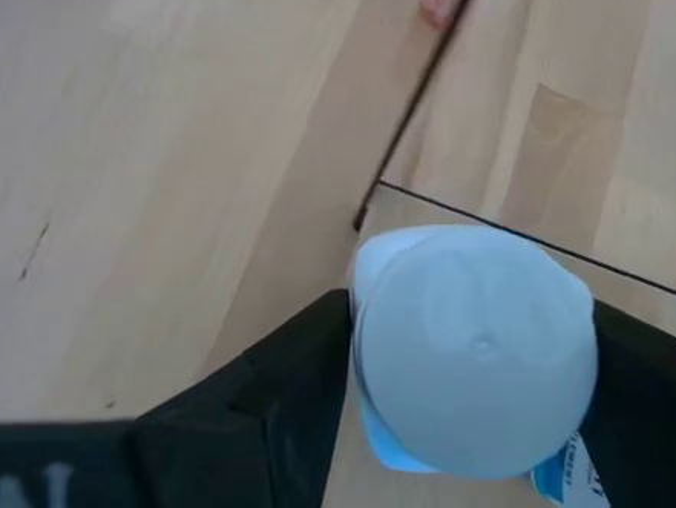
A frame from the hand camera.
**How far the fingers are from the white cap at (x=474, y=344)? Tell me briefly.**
The white cap at (x=474, y=344) is located 2.3 cm from the end effector's fingertips.

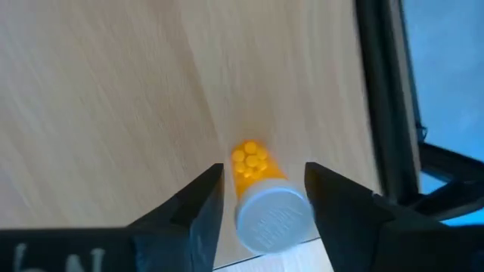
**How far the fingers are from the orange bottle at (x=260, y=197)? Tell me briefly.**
The orange bottle at (x=260, y=197) is located 2.3 cm from the end effector's fingertips.

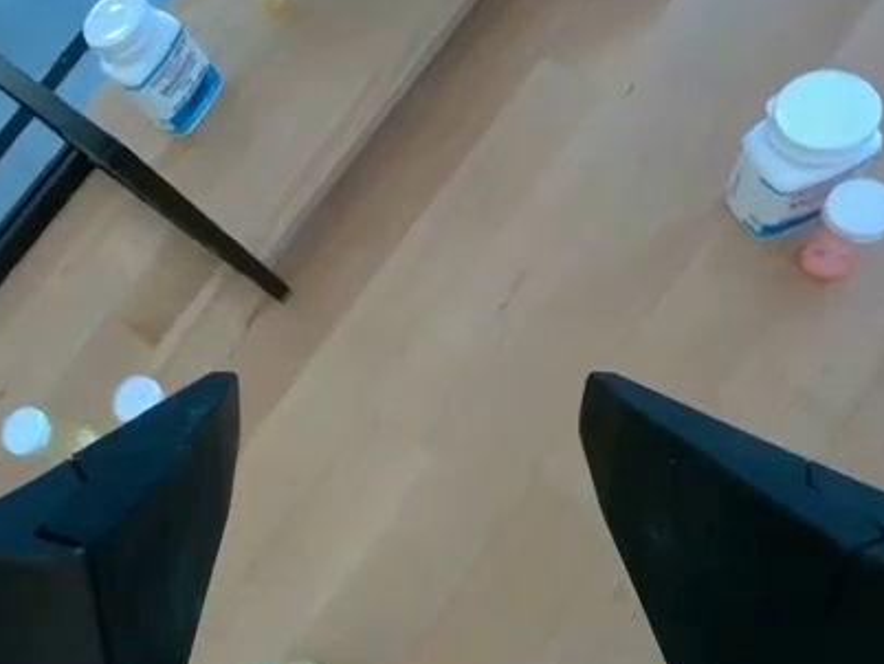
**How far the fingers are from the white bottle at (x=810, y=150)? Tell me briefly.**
The white bottle at (x=810, y=150) is located 28.0 cm from the end effector's fingertips.

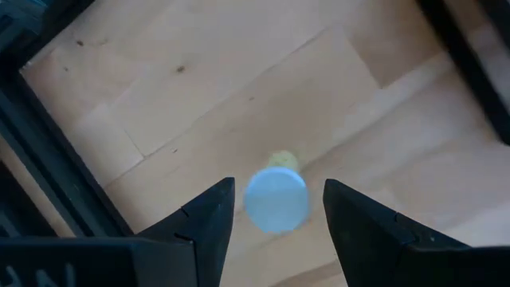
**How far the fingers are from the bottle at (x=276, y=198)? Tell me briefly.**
The bottle at (x=276, y=198) is located 0.8 cm from the end effector's fingertips.

